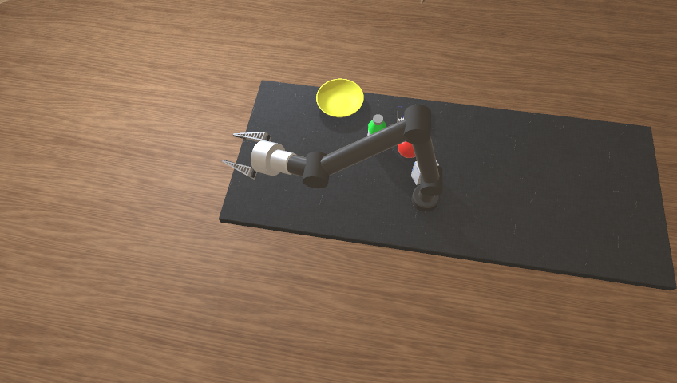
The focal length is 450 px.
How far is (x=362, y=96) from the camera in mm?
1476

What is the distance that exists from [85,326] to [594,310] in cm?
212.6

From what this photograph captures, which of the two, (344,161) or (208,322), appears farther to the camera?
(208,322)

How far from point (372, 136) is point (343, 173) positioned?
1.280ft

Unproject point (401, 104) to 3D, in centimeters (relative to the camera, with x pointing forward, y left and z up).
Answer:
(146.9, -20.5, 28.0)

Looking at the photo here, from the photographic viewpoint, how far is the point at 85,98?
8.018ft

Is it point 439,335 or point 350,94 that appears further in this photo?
point 439,335

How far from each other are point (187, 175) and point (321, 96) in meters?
1.02

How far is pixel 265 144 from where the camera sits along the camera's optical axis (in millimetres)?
1104

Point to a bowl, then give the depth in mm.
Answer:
(339,97), 1520 mm

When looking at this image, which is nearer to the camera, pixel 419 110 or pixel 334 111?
pixel 419 110

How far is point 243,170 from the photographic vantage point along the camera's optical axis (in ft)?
3.73

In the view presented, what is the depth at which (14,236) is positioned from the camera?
209.6 cm

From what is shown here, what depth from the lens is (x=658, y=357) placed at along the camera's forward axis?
179.9cm

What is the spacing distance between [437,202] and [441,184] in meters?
0.11

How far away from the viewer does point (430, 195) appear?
124.6 cm

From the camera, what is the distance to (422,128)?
97.3cm

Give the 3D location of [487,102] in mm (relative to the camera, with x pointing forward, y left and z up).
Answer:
(2369, -776, 464)
